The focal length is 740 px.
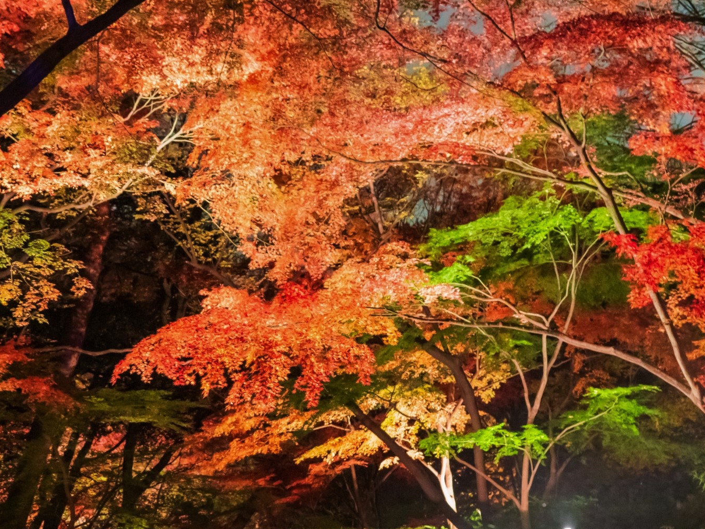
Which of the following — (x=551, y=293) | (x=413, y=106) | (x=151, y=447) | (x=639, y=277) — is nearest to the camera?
(x=639, y=277)

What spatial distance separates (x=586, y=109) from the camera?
8200 millimetres

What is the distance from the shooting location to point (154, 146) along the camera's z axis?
34.6ft

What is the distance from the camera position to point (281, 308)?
10.2 meters

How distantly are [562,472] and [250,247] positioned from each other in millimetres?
7903

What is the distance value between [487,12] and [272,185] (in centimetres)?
423

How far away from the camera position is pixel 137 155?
10223mm

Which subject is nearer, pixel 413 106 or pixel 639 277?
pixel 639 277

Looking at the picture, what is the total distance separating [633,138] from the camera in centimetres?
822

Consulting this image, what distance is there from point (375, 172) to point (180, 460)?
719cm

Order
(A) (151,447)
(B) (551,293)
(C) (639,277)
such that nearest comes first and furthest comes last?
(C) (639,277), (B) (551,293), (A) (151,447)

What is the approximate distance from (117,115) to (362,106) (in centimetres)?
329

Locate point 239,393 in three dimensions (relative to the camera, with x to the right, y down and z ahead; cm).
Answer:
(-157, 180, 1021)

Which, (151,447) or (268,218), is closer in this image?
(268,218)

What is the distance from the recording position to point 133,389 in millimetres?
14045

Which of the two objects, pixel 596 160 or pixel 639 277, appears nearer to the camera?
pixel 639 277

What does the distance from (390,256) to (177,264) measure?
6.22 meters

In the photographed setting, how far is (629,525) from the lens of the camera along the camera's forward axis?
1644cm

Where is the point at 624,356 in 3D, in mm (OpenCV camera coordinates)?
(2963, 1006, 8349)

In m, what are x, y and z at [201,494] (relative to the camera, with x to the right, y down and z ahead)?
(-2.98, 4.54, 14.45)

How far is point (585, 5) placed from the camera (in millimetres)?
8442

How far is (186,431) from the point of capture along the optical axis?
1371 centimetres

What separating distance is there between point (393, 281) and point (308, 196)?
2.05 meters
